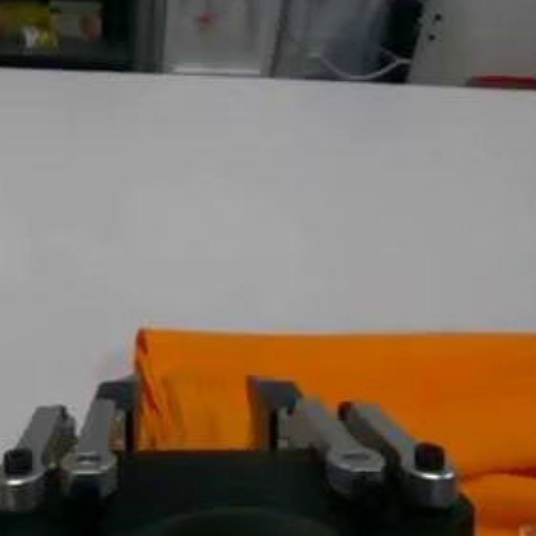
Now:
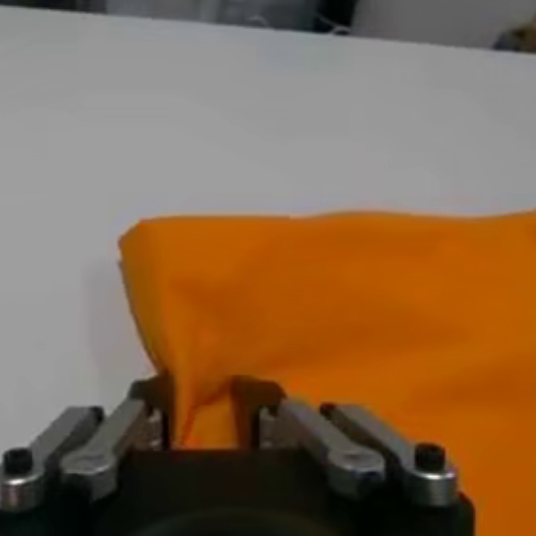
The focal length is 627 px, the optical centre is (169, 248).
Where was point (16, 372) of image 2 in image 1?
out of view
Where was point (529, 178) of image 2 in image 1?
[472, 222]
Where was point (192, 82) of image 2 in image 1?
[160, 134]
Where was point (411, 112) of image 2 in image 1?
[373, 157]
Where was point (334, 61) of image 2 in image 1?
[313, 108]
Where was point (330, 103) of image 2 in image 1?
[290, 150]
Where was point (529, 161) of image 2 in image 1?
[481, 205]
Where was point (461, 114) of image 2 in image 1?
[427, 158]
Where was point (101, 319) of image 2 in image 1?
out of view
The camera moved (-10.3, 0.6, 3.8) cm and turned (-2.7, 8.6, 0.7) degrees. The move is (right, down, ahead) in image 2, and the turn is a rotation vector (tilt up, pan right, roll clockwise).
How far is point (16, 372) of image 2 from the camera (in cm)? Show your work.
Same point in image 1: out of view, so can't triangulate
Depth ≈ 22.8 cm
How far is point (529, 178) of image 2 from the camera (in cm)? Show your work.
Same point in image 1: (472, 222)
Lens distortion: small
Without the rotation = (472, 222) rotated by (2.7, -8.6, -0.7) degrees = (363, 192)
Disparity in x = 363 − 529 = -166 px
Pixels from centre = 363 − 169 = 194 px
Depth = (focal length × move right − pixels from centre × move ahead) / disparity = (627 × (-10.3) − 194 × 3.8) / (-166) = (-6458.1 − 737.2) / (-166) = -7195.3 / (-166) = 43.3 cm
